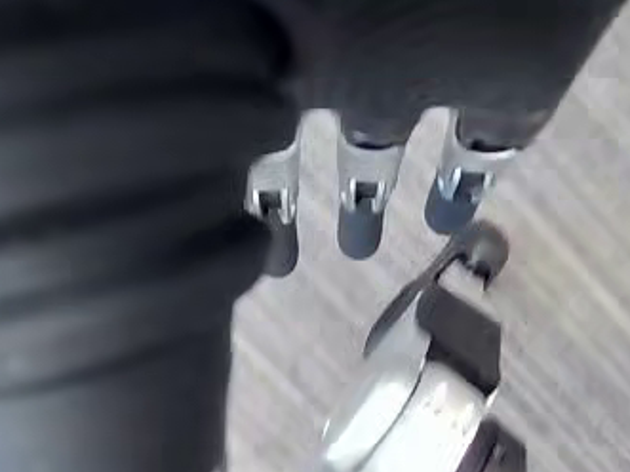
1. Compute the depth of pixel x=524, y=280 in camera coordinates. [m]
0.586
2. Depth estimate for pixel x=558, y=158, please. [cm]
57.0
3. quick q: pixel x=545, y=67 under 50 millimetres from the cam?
Nope.
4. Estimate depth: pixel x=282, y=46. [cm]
6.5
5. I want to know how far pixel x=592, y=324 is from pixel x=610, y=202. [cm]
12.3
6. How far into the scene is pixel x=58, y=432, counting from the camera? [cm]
6.0
